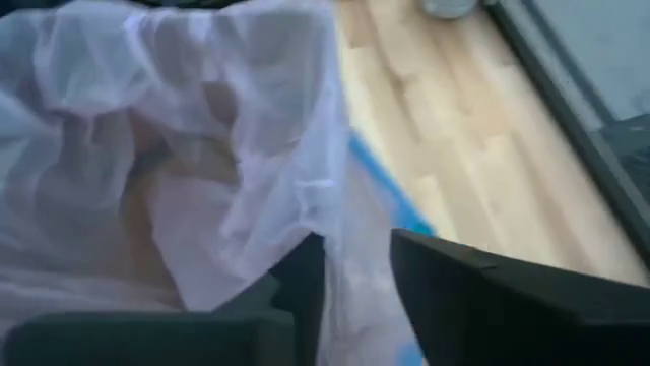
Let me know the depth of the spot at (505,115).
43.8 cm
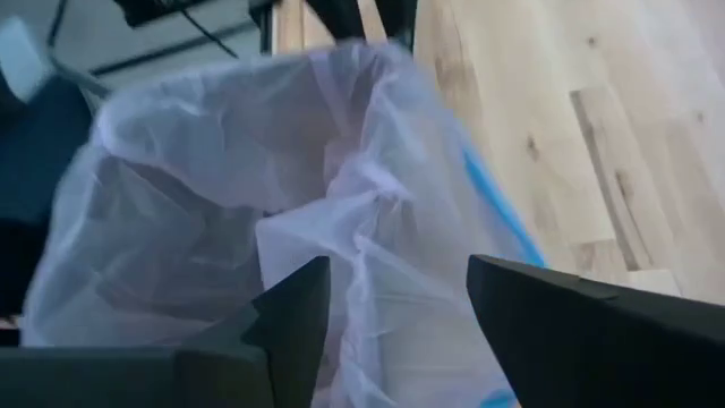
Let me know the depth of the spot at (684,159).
34.9 cm
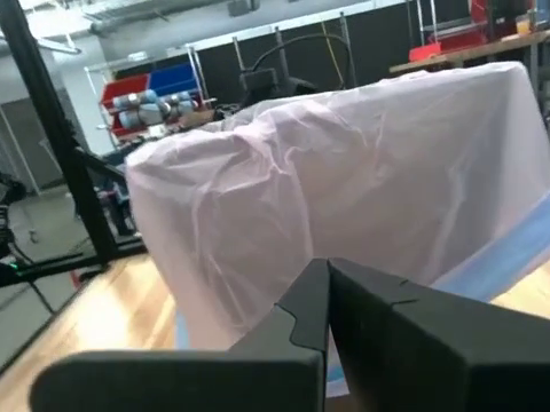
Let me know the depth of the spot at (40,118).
70.0 cm
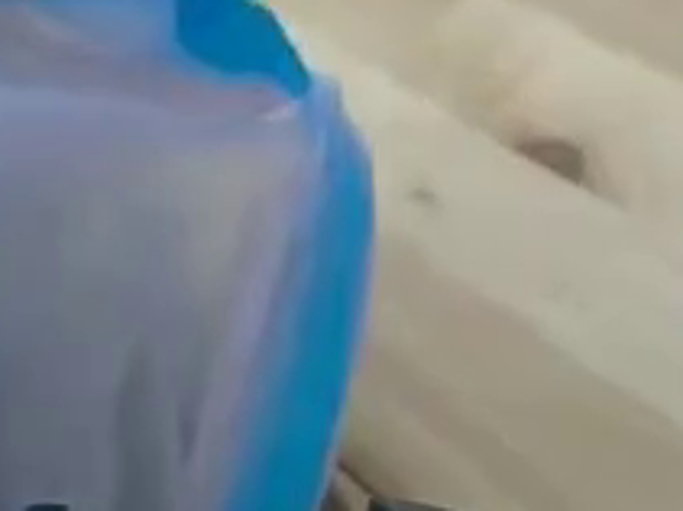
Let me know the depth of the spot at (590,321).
33.6 cm
